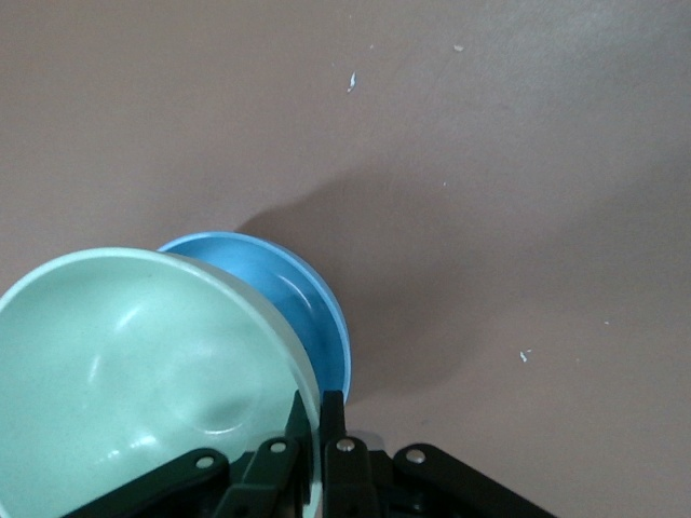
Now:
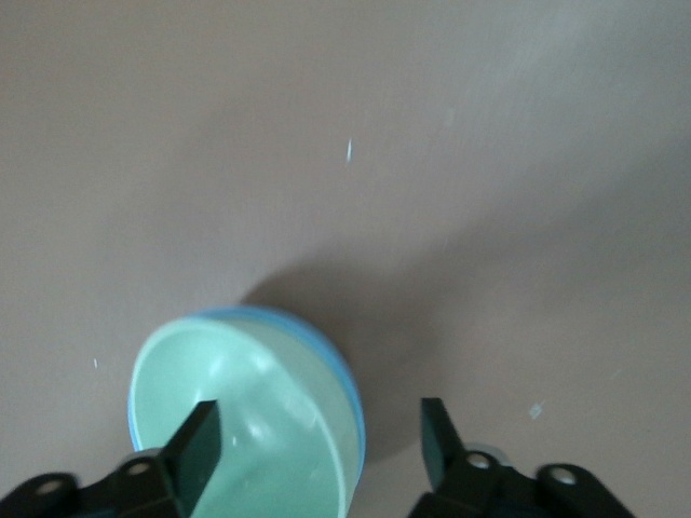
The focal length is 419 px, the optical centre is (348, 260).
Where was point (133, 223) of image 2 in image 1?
[126, 148]
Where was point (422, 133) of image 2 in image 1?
[429, 64]
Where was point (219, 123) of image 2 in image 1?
[219, 45]
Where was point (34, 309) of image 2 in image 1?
[21, 233]
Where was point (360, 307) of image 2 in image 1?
[353, 243]
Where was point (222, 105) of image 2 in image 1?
[223, 25]
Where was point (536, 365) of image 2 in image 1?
[527, 311]
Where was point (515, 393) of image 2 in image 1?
[504, 338]
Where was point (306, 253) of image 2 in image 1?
[302, 185]
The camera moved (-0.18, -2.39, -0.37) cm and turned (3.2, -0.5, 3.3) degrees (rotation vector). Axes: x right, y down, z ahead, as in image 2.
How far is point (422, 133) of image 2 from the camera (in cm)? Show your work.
In image 1: (429, 64)
Lens distortion: small
With the camera's turn undone = (429, 64) rotated by (-3.2, 0.5, -3.3) degrees = (420, 87)
Shift in y = 87 − 133 = -46 px
Pixels from centre = 87 − 260 = -173 px
Depth = (focal length × move down − pixels from centre × move ahead) / shift = (419 × (-2.39) − (-173) × (-0.37)) / (-46) = (-1001.41 − 64.01) / (-46) = -1065.42 / (-46) = 23.2 cm
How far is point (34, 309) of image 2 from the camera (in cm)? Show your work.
In image 1: (21, 233)
Lens distortion: small
With the camera's turn undone = (21, 233) rotated by (-3.2, 0.5, -3.3) degrees = (27, 275)
Shift in y = 275 − 309 = -34 px
Pixels from centre = 275 − 260 = 15 px
Depth = (focal length × move down − pixels from centre × move ahead) / shift = (419 × (-2.39) − 15 × (-0.37)) / (-34) = (-1001.41 − (-5.55)) / (-34) = -995.86 / (-34) = 29.3 cm
